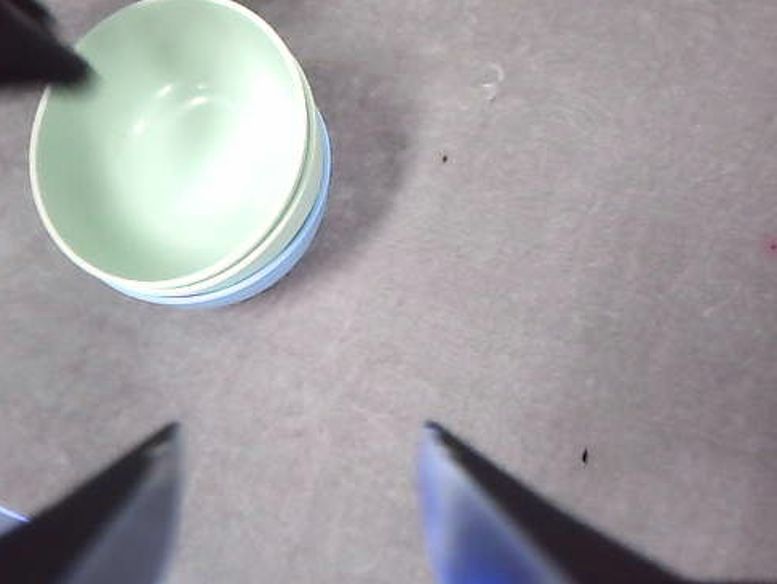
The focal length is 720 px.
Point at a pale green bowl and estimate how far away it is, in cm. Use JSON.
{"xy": [168, 160], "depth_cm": 38.7}
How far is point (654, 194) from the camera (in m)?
0.35
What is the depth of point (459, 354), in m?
0.35
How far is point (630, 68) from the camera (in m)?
0.38
